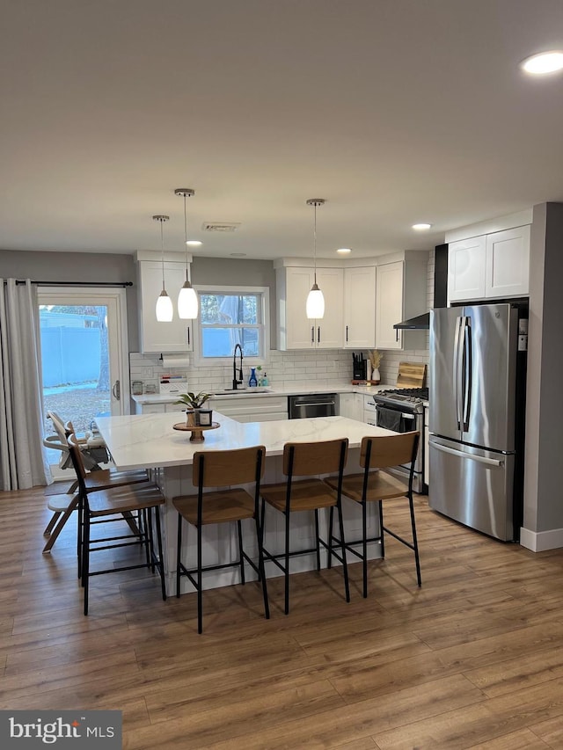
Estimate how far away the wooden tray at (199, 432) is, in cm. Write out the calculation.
Edges: (172, 426), (220, 426)
Real size ≈ 30.9 cm
Apparent size = 220 − 172 = 48 px
Focal length ≈ 540 px
Depth = focal length × real size ÷ apparent size = 540 × 30.9 ÷ 48 = 347.6 cm
